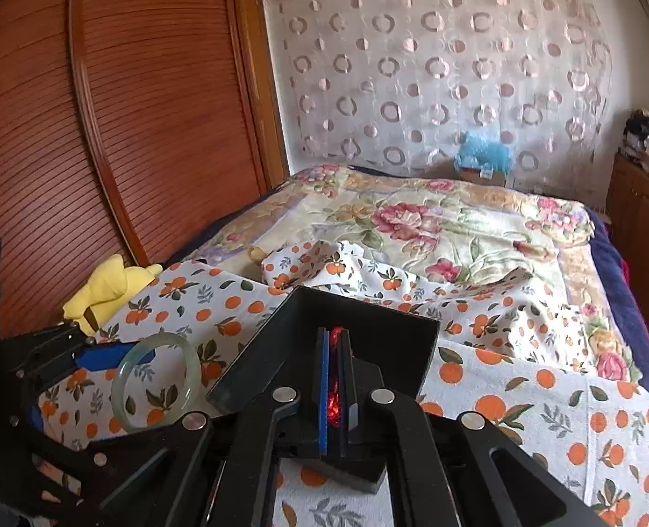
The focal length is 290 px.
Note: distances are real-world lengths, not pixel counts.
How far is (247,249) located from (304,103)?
62.14 inches

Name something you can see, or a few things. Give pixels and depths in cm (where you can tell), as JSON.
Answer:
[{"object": "box", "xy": [260, 354], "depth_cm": 22.0}, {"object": "bangle", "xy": [124, 387]}, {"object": "wooden slatted wardrobe", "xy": [101, 139], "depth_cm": 59.9}, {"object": "red cord", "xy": [334, 401]}]

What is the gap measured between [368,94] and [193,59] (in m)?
1.259

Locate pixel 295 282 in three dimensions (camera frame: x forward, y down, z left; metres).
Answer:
(0.700, 0.047, 0.071)

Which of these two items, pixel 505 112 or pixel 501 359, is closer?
pixel 501 359

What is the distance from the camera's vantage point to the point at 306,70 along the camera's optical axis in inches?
69.21

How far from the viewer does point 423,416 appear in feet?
0.220

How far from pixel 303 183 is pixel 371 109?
934mm

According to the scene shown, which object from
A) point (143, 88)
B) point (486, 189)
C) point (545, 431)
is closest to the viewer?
point (545, 431)

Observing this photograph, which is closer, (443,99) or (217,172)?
(217,172)

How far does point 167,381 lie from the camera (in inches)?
9.75

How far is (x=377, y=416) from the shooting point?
0.240ft

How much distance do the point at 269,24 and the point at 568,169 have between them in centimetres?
234.8

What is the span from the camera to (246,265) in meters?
0.807

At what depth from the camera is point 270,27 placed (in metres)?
1.617

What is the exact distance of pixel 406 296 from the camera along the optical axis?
0.665 m

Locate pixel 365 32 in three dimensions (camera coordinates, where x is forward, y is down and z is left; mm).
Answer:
(1420, -1517, -252)

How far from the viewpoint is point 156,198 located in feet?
2.766
